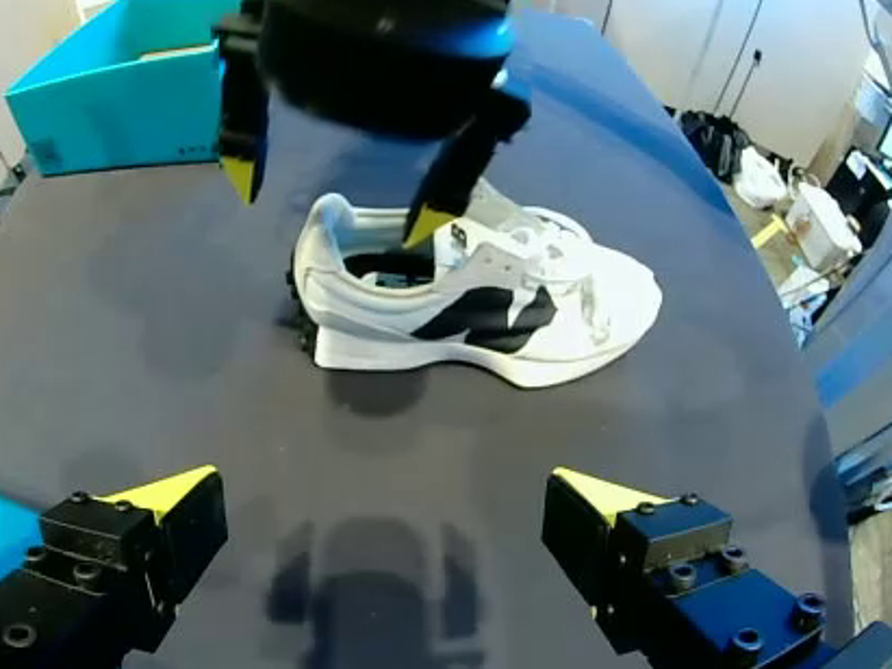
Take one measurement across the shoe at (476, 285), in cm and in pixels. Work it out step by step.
Real span ~ 12.4 cm
Edge pixels: (469, 362), (486, 187)
Apparent span = sqrt((486 - 469)**2 + (362 - 187)**2) = 176 px
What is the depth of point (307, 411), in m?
0.319
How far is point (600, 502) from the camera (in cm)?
8.3
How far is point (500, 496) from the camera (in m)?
0.287
